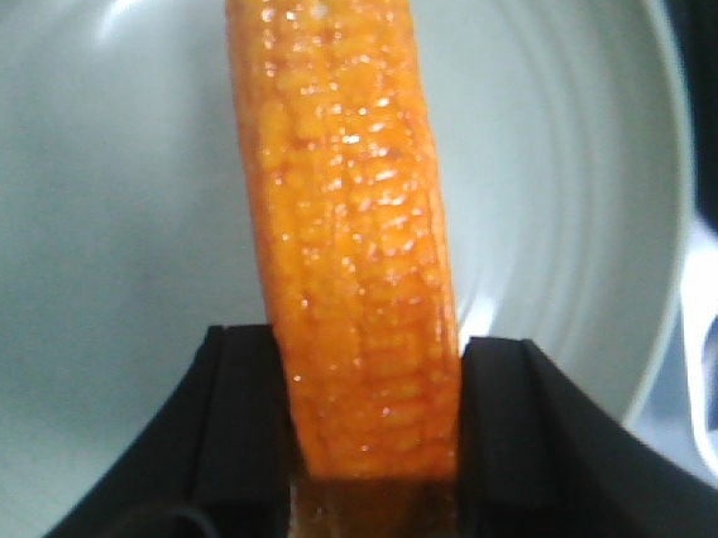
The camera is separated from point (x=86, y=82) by 14.3 cm.
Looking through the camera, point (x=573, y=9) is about 14.4 cm away.
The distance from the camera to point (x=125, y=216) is 14.8 cm.
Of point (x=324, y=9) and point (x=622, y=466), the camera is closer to point (x=622, y=466).
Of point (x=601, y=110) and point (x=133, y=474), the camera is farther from point (x=601, y=110).
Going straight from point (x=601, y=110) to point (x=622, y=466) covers 9.9 cm.
